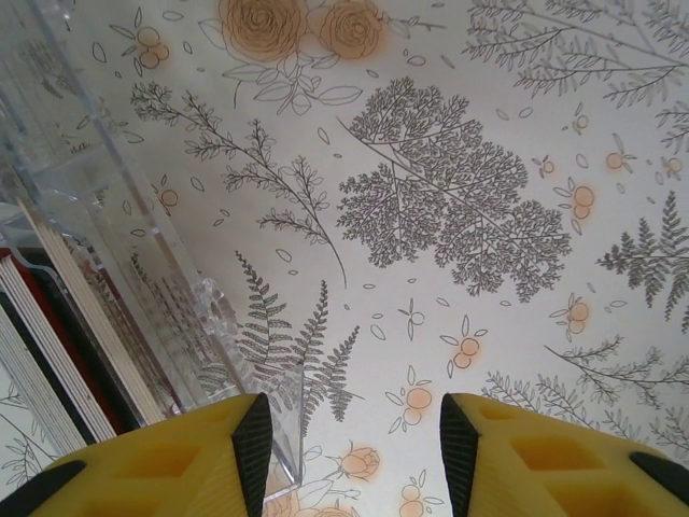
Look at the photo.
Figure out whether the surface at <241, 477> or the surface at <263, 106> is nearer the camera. the surface at <241, 477>
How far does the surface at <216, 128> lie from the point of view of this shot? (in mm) 194 millimeters
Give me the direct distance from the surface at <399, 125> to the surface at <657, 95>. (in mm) 136 millimeters
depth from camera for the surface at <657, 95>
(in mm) 213 millimeters
